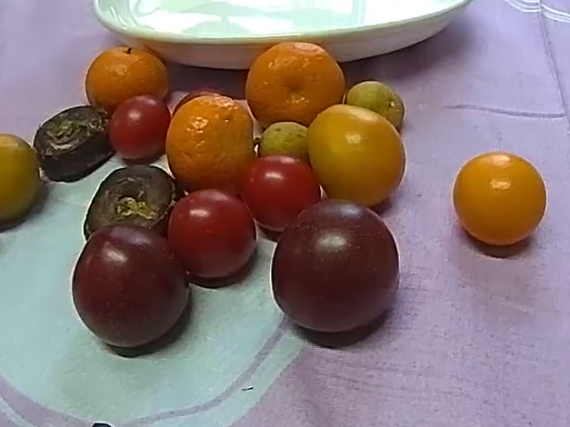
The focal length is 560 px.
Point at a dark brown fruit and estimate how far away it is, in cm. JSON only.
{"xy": [336, 263], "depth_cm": 16.1}
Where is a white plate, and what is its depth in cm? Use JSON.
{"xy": [210, 0], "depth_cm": 36.6}
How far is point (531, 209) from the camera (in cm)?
19.6
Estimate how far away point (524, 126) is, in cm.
27.0
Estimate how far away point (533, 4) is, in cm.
37.6
